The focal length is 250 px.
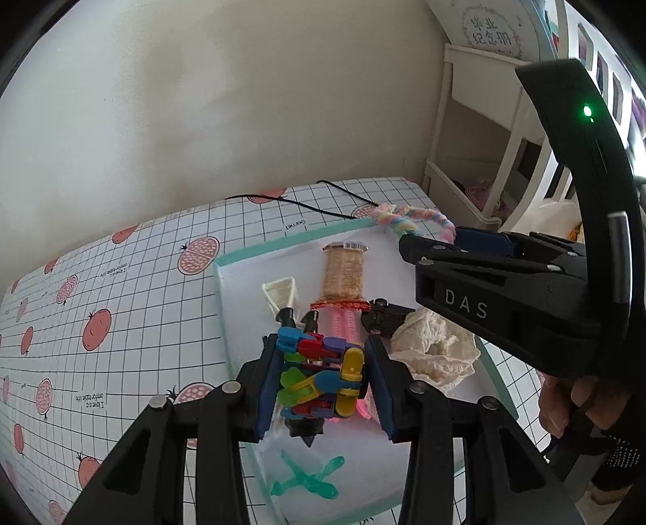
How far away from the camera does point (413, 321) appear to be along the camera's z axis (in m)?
0.194

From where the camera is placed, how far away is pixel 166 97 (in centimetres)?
27.4

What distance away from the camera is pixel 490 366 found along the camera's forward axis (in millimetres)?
190

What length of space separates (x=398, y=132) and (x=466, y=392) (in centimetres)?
47.5

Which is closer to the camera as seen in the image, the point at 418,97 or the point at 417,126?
the point at 418,97

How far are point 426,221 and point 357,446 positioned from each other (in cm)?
32.1

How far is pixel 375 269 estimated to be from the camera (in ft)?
0.968

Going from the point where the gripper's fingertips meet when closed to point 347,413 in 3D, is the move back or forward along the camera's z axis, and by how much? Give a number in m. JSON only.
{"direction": "back", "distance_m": 0.035}

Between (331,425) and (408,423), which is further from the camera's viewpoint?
(331,425)

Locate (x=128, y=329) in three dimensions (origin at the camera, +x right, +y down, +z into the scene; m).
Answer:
(-0.253, 0.067, 0.246)

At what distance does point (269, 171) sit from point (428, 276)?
1.442ft

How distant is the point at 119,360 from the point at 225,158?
38.4cm

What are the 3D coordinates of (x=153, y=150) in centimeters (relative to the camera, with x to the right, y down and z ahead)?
(-31.8, -24.0, 34.1)

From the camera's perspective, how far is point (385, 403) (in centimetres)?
7.5

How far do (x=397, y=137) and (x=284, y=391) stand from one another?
51.2 centimetres

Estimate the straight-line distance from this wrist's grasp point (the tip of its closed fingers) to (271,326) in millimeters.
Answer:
133

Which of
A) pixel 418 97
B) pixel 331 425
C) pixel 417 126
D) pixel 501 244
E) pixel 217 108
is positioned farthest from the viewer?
pixel 417 126

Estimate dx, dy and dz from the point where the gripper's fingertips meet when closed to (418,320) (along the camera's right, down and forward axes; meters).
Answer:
(0.080, 0.000, 0.062)

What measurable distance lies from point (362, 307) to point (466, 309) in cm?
15.4

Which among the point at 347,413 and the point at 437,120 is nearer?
the point at 347,413

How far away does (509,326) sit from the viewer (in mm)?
61

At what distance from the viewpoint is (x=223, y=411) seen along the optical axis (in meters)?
0.062

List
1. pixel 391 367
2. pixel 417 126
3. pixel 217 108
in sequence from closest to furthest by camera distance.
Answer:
pixel 391 367, pixel 217 108, pixel 417 126

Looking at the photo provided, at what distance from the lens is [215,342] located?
24.3cm

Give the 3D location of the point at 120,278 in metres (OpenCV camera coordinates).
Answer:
(-0.317, 0.000, 0.297)

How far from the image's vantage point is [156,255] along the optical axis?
323 mm

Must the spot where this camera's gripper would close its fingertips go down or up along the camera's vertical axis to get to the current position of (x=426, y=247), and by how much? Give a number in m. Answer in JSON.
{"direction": "up", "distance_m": 0.053}
